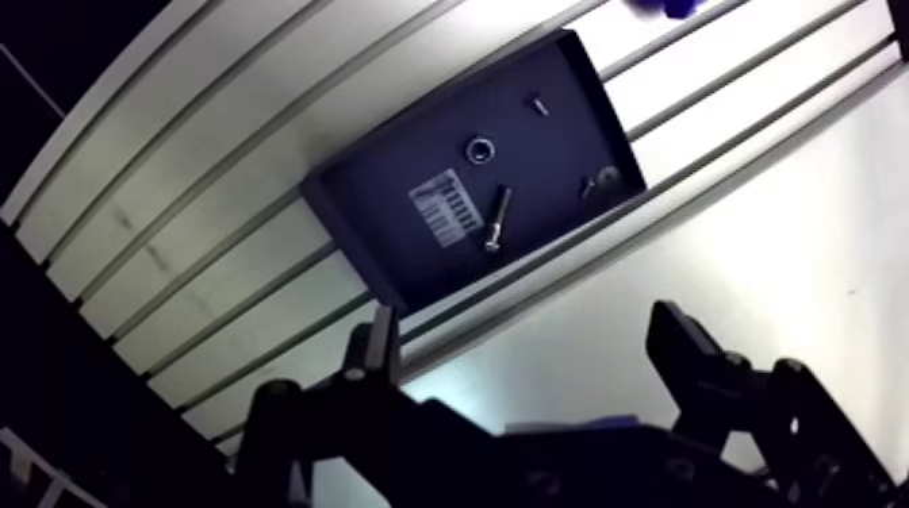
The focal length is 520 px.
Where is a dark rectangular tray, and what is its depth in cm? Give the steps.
Pixel: (556, 147)
Edges: (340, 247), (608, 104)
Apparent size = √((608 - 340)² + (247 - 104)²) = 304 px
Real size ≈ 21.0 cm
Depth = focal length · real size / apparent size = 520 · 21.0 / 304 = 35.9 cm
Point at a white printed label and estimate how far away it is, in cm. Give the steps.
Pixel: (440, 197)
Edges: (430, 180), (464, 237)
Apparent size = √((464 - 430)² + (237 - 180)²) = 66 px
Real size ≈ 4.9 cm
Depth = focal length · real size / apparent size = 520 · 4.9 / 66 = 38.6 cm
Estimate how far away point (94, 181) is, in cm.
35.9
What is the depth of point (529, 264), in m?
0.402
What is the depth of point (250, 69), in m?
0.329
